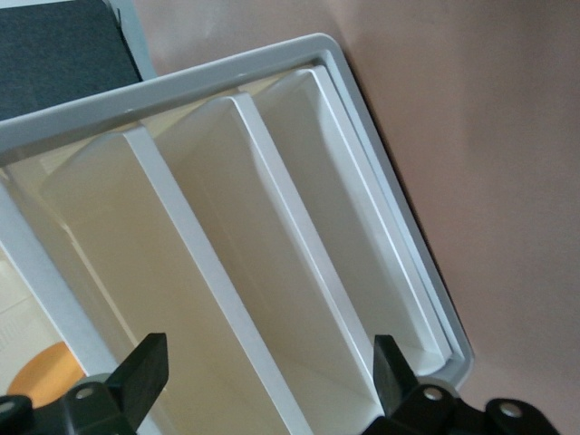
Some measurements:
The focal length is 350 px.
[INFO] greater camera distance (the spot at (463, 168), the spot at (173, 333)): spot at (173, 333)
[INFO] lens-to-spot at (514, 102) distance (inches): 7
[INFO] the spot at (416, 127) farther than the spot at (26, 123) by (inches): 3
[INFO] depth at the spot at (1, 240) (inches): 5
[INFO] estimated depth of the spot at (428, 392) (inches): 4
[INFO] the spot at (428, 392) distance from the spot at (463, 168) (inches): 6
